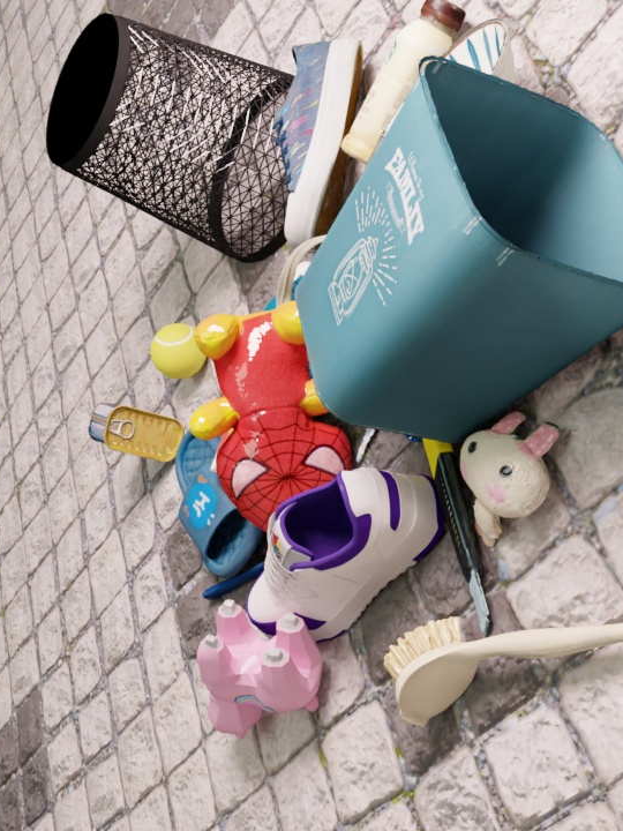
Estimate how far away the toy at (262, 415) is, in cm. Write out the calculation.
Edge pixels: (217, 314), (290, 499)
True size across the line of sight ≈ 18.4 cm
Size in pixels = √((290 − 217)² + (499 − 314)²) = 199 px
Focal length ≈ 1060 px
Depth = focal length × true size / size in pixels = 1060 × 18.4 / 199 = 98.0 cm
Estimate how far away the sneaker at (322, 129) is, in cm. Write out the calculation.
Edge pixels: (326, 41), (294, 247)
True size across the line of sight ≈ 21.0 cm
Size in pixels = √((326 − 294)² + (247 − 41)²) = 208 px
Depth = focal length × true size / size in pixels = 1060 × 21.0 / 208 = 107.0 cm
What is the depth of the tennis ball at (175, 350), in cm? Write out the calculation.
Edge pixels: (178, 322), (178, 379)
True size across the line of sight ≈ 6.7 cm
Size in pixels = 379 − 322 = 57 px
Depth = focal length × true size / size in pixels = 1060 × 6.7 / 57 = 124.6 cm
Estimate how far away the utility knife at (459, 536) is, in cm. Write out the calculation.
Edge pixels: (433, 439), (489, 634)
True size across the line of sight ≈ 16.3 cm
Size in pixels = √((489 − 433)² + (634 − 439)²) = 203 px
Depth = focal length × true size / size in pixels = 1060 × 16.3 / 203 = 85.1 cm
